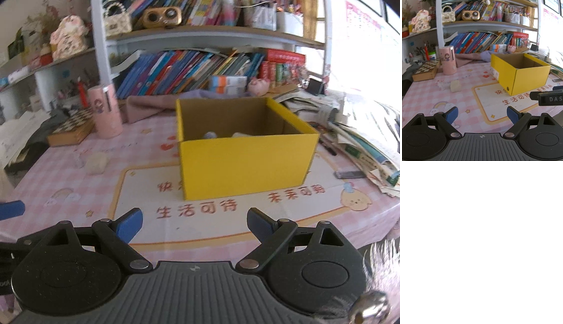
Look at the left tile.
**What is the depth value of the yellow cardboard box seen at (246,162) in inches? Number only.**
10.8

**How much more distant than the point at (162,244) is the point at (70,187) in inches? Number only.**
4.0

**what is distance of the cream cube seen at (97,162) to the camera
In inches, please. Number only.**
14.9

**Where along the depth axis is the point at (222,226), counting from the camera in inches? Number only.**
10.6

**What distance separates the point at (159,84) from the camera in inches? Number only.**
27.7

